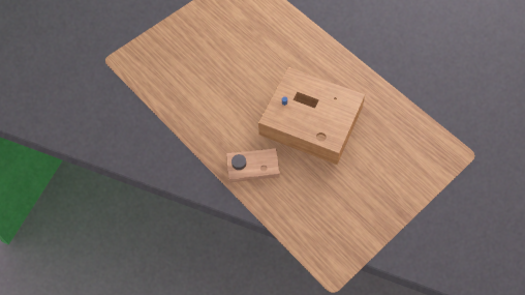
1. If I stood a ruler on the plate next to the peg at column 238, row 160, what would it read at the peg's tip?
1 centimeter
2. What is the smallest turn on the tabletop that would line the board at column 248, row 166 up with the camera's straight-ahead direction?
85 degrees
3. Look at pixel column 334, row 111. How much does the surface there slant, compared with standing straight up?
90 degrees
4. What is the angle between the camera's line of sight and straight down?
29 degrees
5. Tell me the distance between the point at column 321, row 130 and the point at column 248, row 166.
13 centimeters
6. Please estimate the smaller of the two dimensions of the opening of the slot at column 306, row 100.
2 centimeters
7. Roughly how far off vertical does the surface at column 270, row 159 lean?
89 degrees
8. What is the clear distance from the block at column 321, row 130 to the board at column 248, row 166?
2 centimeters
